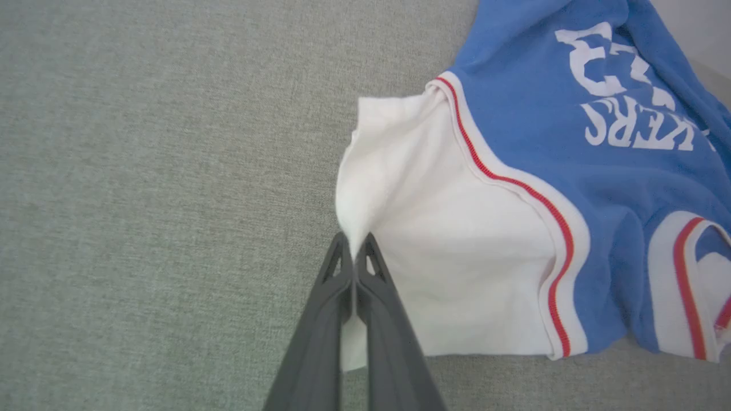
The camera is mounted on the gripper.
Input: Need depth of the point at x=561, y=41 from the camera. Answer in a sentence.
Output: In camera coordinates, the point at x=561, y=41 has a depth of 0.205 metres.
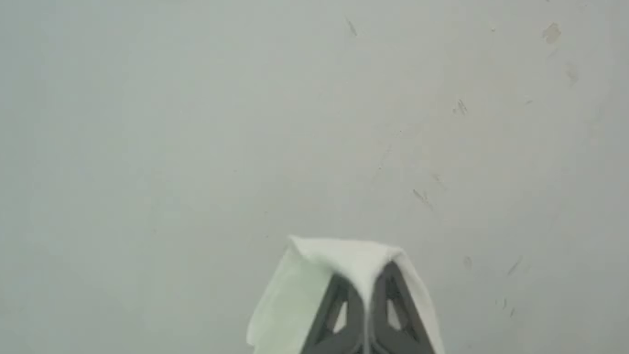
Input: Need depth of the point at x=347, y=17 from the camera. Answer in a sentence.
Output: In camera coordinates, the point at x=347, y=17 has a depth of 0.372 metres.
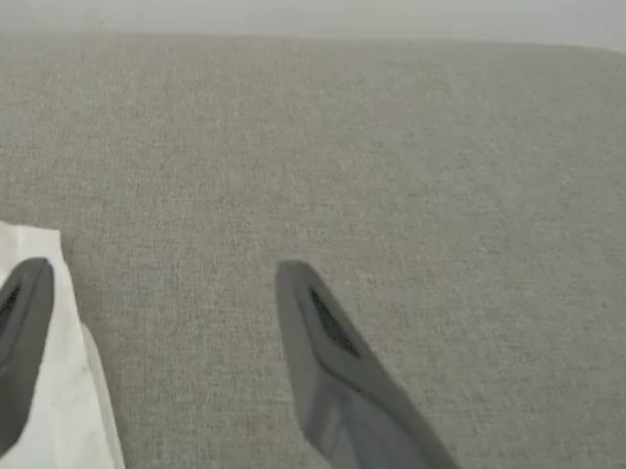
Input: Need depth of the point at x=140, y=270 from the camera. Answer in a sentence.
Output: In camera coordinates, the point at x=140, y=270 has a depth of 0.241 metres.
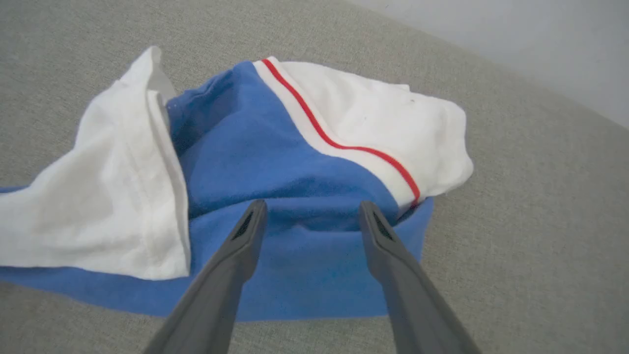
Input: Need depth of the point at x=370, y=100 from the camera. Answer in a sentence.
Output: In camera coordinates, the point at x=370, y=100 has a depth of 0.171 metres.
